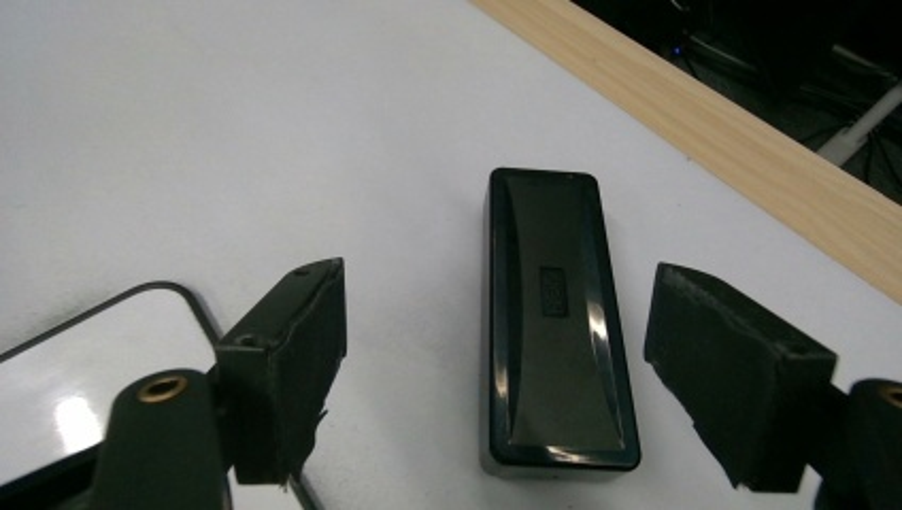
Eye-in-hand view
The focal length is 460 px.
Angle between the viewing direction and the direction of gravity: 32°
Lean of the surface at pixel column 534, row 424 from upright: 88°
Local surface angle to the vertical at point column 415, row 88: 90°
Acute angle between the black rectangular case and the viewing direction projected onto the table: 2°
